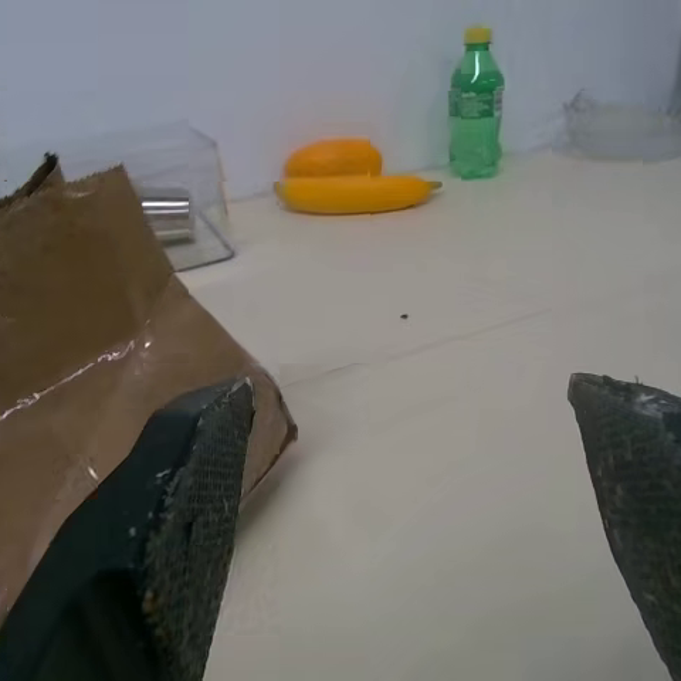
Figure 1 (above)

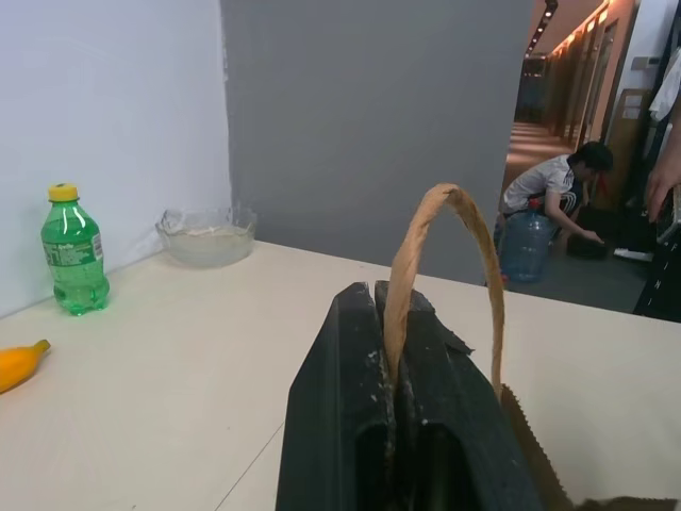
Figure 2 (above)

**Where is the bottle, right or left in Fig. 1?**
right

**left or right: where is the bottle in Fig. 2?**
left

